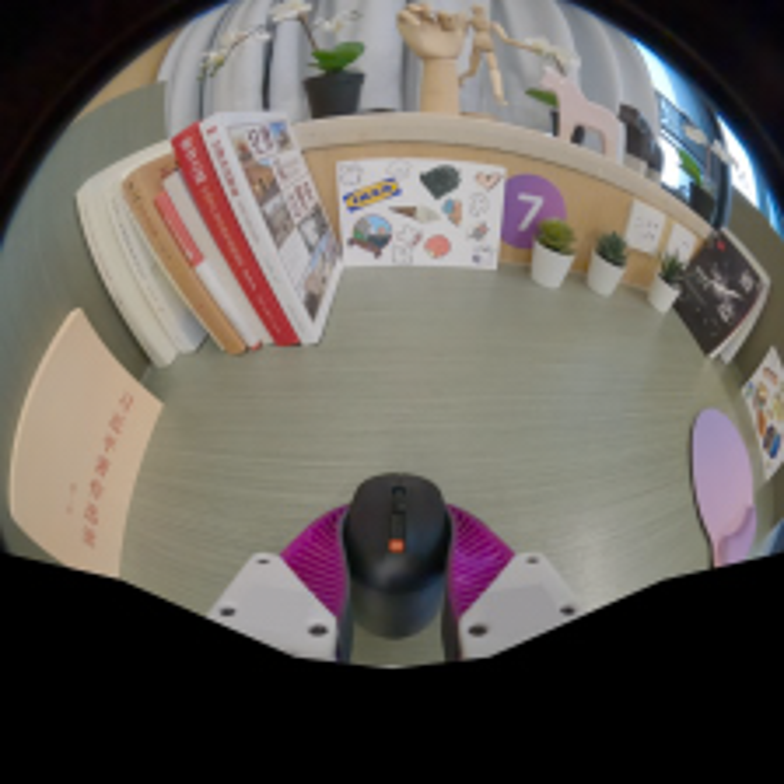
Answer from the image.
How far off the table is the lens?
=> approximately 8.2 inches
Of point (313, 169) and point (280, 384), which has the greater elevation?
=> point (313, 169)
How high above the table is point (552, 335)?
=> approximately 0.0 inches
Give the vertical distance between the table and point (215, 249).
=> approximately 4.7 inches
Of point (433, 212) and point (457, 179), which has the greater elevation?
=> point (457, 179)
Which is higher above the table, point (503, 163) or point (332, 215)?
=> point (503, 163)
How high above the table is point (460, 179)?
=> approximately 4.9 inches
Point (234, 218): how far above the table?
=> approximately 5.7 inches
